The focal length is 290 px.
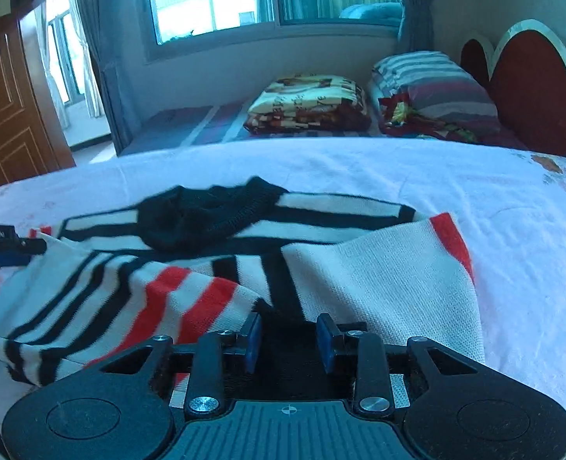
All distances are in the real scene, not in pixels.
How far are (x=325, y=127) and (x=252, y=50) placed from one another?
0.88 metres

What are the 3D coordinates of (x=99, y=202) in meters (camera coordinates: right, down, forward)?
(-0.259, -0.043, 0.352)

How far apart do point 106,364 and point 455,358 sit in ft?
0.33

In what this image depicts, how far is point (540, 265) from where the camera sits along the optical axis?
7.50 inches

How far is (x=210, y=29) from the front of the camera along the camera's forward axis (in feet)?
5.52

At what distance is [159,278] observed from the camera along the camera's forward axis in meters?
0.19

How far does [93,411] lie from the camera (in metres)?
0.04

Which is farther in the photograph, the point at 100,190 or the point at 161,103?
the point at 161,103

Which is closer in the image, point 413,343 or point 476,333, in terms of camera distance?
point 413,343

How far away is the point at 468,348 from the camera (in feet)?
0.46

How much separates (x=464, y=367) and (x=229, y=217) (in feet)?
0.76

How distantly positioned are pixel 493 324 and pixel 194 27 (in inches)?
91.08

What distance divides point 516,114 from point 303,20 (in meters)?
1.35

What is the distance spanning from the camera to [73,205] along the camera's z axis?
36.2cm

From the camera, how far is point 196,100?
5.670 feet

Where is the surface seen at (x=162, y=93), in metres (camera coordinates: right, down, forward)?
(-0.812, -0.934, 1.696)

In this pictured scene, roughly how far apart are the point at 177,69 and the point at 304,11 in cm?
94.6

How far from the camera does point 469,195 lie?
279mm

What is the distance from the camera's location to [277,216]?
0.874 ft

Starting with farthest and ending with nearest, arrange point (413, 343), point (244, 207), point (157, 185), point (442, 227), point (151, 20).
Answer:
1. point (151, 20)
2. point (157, 185)
3. point (244, 207)
4. point (442, 227)
5. point (413, 343)

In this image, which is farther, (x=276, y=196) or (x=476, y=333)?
(x=276, y=196)

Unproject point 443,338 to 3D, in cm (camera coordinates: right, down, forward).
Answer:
(9.7, 6.4, 14.7)

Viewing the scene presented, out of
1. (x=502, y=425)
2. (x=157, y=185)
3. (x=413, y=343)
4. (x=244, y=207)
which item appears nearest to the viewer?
(x=502, y=425)
